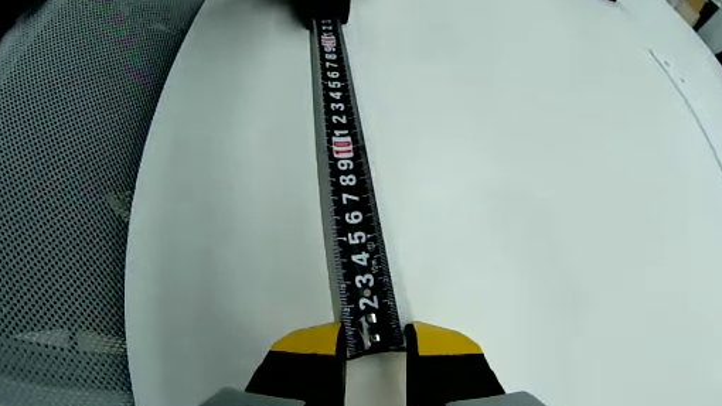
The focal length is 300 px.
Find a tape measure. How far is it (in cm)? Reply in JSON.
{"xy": [356, 253], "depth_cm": 13.6}
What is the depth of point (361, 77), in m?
0.200
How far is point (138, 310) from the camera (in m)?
0.120
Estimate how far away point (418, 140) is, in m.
0.175
